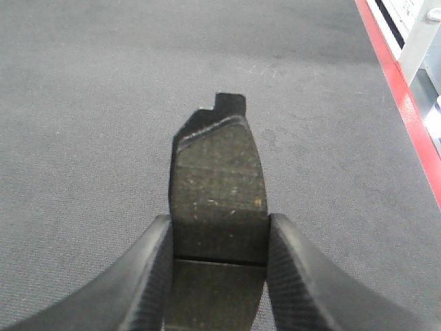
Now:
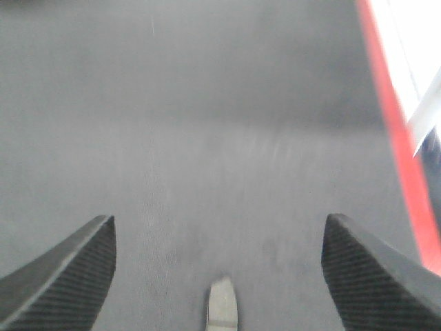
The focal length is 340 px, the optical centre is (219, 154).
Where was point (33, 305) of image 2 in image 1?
on the gripper
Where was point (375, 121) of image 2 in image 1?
[367, 58]
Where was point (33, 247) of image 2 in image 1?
[39, 125]
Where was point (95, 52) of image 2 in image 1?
[106, 2]
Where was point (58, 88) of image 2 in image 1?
[70, 23]
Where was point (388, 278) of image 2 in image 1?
on the gripper
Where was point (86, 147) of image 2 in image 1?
[95, 62]
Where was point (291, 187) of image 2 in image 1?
[289, 97]
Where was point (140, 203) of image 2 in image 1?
[145, 101]
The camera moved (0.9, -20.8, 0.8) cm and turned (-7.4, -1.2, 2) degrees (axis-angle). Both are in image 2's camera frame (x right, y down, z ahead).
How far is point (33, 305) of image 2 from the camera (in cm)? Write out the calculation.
Match in image 1: it moves with the camera, so can't triangulate
Depth by eye: about 6.9 cm
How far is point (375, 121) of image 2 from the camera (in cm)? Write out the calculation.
Match in image 1: (367, 58)
Lens distortion: small
With the camera's turn undone = (367, 58) rotated by (7.4, 1.2, -2) degrees = (378, 2)
Shift in y = 2 - 121 = -119 px
Pixels from centre = 2 - 154 = -152 px
Depth = (focal length * move down - pixels from centre * move ahead) / shift = (340 * (-20.8) - (-152) * 0.8) / (-119) = (-7072 - (-121.6)) / (-119) = -6950.4 / (-119) = 58.4 cm
